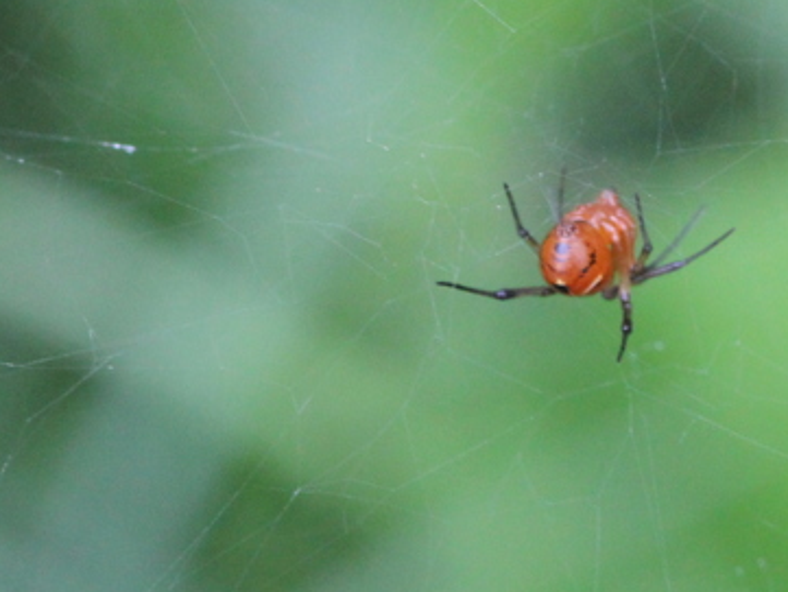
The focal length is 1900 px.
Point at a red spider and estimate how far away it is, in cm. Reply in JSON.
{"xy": [597, 256], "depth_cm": 7.5}
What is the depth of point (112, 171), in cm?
7.2
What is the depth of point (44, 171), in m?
0.071
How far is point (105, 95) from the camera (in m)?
0.073
